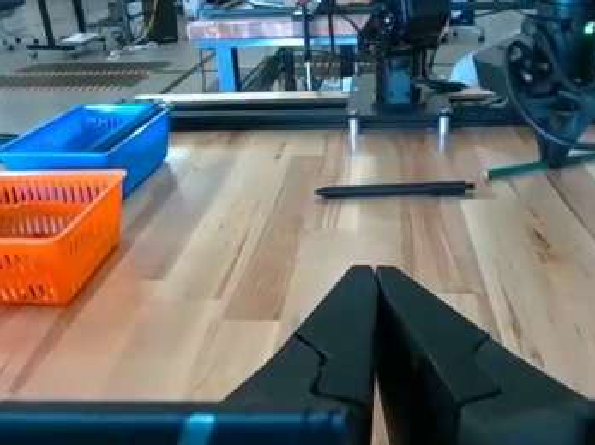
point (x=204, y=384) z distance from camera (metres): 0.31
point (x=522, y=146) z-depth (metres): 0.59
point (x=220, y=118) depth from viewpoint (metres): 0.70
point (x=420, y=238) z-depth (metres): 0.43
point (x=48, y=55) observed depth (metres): 5.08
